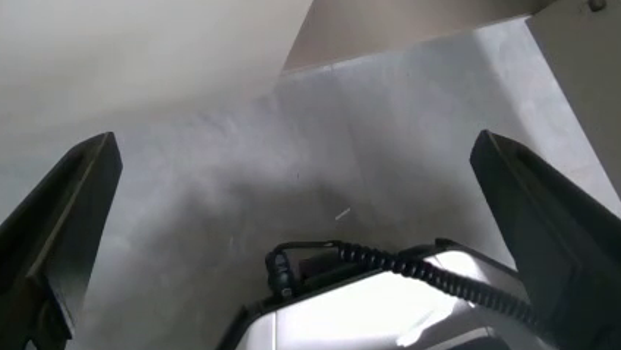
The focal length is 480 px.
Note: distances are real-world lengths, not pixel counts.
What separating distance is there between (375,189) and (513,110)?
27.4 cm

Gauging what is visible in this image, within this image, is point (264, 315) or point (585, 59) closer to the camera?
point (264, 315)

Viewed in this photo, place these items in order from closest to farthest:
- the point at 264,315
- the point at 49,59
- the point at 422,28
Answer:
the point at 49,59
the point at 264,315
the point at 422,28

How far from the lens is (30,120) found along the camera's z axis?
1.447 feet

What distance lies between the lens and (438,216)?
2.575 feet

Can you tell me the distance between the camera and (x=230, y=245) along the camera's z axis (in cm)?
71.5

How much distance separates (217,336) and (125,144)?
0.32 meters

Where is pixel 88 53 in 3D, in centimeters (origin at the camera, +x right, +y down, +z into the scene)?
(-15.8, -8.7, 32.4)

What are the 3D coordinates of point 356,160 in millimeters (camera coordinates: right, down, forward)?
(71, -23, 763)

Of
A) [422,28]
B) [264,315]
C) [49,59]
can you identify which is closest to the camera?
[49,59]

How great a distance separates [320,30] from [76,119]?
324 millimetres

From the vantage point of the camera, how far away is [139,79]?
421mm

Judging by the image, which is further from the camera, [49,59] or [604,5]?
[604,5]

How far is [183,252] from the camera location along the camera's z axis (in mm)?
699

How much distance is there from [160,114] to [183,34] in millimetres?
266

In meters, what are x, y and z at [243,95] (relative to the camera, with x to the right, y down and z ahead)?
(-0.087, -0.103, 0.613)

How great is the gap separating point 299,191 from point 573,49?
424 millimetres

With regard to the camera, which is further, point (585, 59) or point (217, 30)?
point (585, 59)

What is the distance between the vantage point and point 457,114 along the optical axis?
2.636 ft

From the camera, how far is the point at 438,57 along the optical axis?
806 millimetres

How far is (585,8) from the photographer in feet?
2.04

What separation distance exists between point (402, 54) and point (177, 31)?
20.81 inches

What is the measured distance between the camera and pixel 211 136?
0.72m
